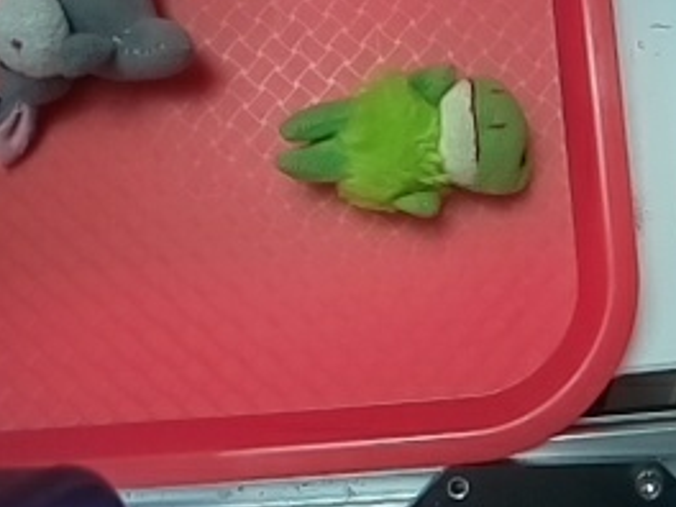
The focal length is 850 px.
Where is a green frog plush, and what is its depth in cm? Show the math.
Position in the image: (413, 139)
Edges: (294, 179), (525, 113)
Size in the image = sqrt((525 - 294)**2 + (179 - 113)**2) = 240 px
Real size ~ 7.6 cm
Depth = focal length * real size / size in the image = 850 * 7.6 / 240 = 26.9 cm
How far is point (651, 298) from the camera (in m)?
0.28
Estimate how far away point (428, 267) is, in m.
0.28
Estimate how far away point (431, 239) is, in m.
0.28
